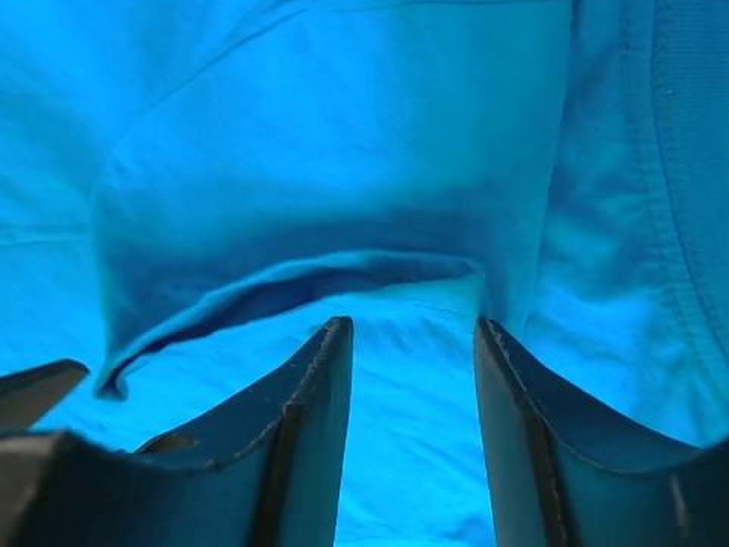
Query: Give the depth of pixel (202, 321) relative to the camera. Give it in meters.
Result: From where the picture was taken, pixel (202, 321) is about 0.226 m away.
Query: At what distance from the camera does pixel (253, 37) appear? Give it in meters.
Result: Relative to the camera, pixel (253, 37) sits at a depth of 0.153 m.
Query: Find the distance between pixel (513, 437) and the camera. Give it in meters.
Result: The distance between the camera and pixel (513, 437) comes out to 0.091 m.
